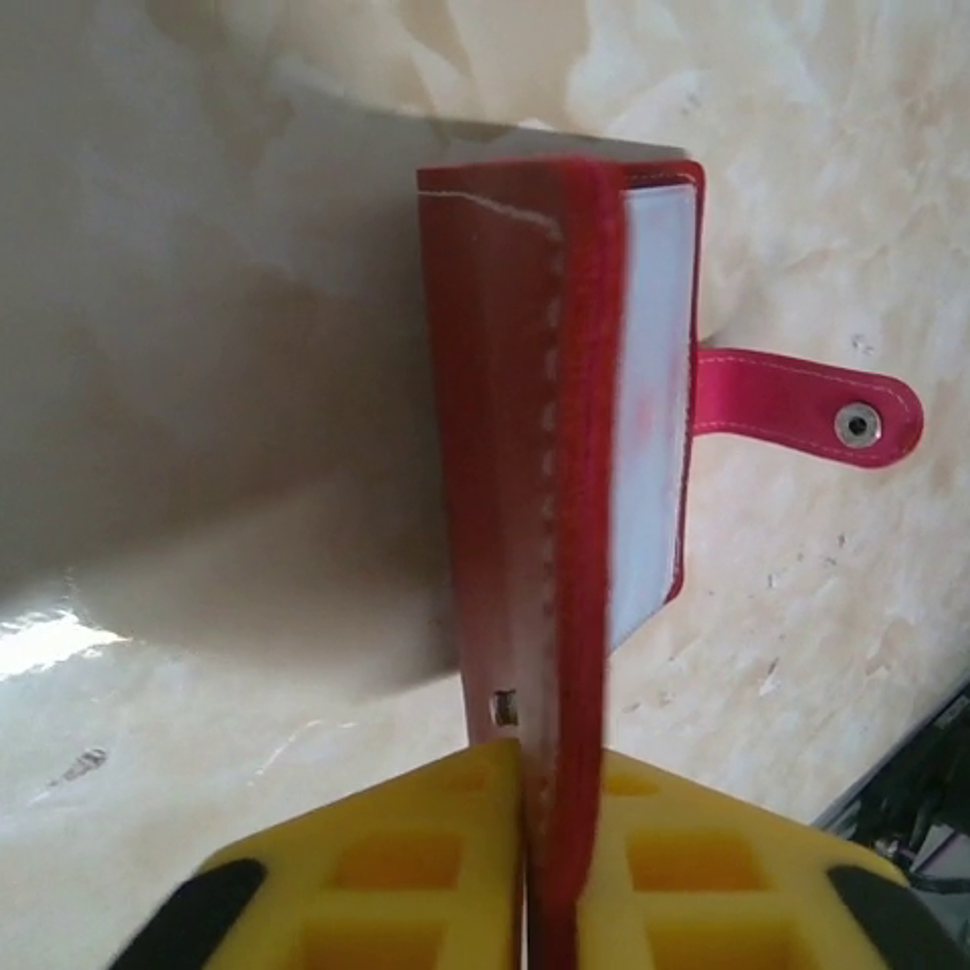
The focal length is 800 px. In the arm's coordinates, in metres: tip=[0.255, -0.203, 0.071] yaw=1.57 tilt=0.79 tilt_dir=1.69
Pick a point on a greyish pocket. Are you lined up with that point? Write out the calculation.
Greyish pocket: pixel (645, 382)
Where the gripper would land if it went straight down: (297, 605)
Error right in the image ~ 0.065 m
Error up in the image ~ 0.030 m
Image right, in the arm's axes = (cos(yaw), sin(yaw)) = (cos(1.57), sin(1.57)) = (0.001, 1.000)
Image up, in the arm's axes = (-sin(yaw), cos(yaw)) = (-1.000, 0.001)
Move = error right * image right + error up * image up = 0.065 * (0.001, 1.000) + 0.030 * (-1.000, 0.001) = (-0.030, 0.065) m
Goal = tip + move = (0.255, -0.203) + (-0.030, 0.065) = (0.225, -0.138) m
Length of the move = sqrt((-0.030)**2 + 0.065**2) = 0.072 m
Lined up (within 0.02 m)? 0.072 >= 0.02, so no
